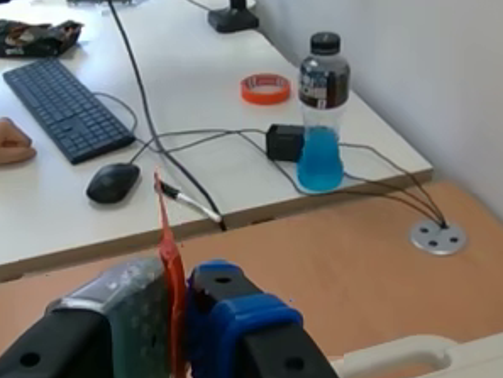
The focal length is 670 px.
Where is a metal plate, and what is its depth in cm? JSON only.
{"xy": [429, 236], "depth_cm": 89.8}
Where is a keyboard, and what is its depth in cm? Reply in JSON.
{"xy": [87, 131], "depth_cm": 110.2}
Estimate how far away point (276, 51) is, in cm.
135.6
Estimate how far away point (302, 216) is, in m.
0.947
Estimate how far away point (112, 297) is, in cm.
10.6
